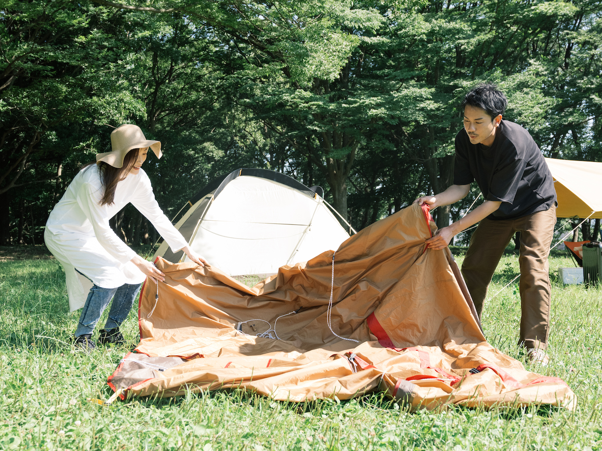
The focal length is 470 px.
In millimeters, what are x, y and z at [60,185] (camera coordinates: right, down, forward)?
(-8438, -1395, 16371)

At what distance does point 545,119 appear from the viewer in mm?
12434

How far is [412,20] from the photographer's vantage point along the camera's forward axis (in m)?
11.7

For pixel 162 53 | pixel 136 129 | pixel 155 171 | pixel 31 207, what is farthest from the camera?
pixel 31 207

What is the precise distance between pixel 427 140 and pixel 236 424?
12414 millimetres

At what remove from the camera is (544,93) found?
1290 centimetres

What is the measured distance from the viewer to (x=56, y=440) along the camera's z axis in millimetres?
1584

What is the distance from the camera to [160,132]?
16172mm

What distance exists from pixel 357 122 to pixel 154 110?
632 cm

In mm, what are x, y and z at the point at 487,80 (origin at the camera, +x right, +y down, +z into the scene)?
(4530, -3535, 11477)

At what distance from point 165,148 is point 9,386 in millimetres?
14506

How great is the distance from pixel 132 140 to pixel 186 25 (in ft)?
36.1

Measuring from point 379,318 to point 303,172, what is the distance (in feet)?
61.1

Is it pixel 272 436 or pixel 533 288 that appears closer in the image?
pixel 272 436

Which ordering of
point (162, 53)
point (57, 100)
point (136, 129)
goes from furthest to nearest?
point (162, 53)
point (57, 100)
point (136, 129)

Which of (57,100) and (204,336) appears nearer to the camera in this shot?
(204,336)

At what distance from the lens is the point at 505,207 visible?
2.85 meters

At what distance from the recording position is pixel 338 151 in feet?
41.3

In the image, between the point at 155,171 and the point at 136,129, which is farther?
the point at 155,171

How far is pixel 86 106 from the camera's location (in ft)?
34.4

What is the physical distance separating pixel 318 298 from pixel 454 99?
9.81 metres

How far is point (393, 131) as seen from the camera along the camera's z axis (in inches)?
560

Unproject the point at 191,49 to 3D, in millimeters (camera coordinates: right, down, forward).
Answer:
(-3102, -4989, 13240)
